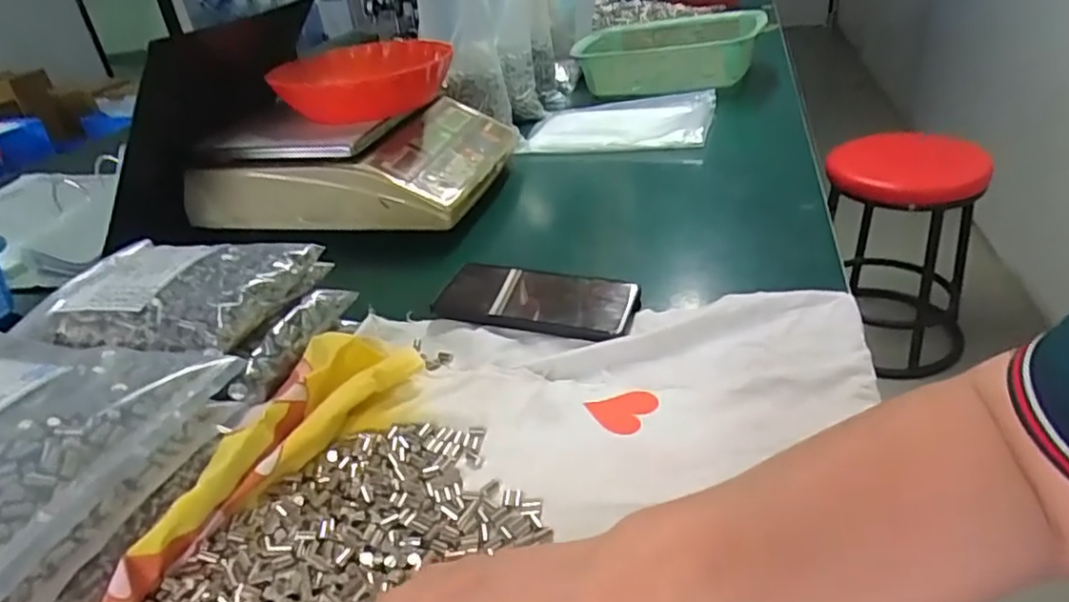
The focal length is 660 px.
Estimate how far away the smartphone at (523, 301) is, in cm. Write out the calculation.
Opposite edges: (442, 290), (634, 314)
Actual span across the view ≈ 16.1 cm
Span in pixels = sqrt((634 - 442)^2 + (314 - 290)^2) = 193 px
Depth = focal length * actual span / span in pixels = 660 * 16.1 / 193 = 55.1 cm
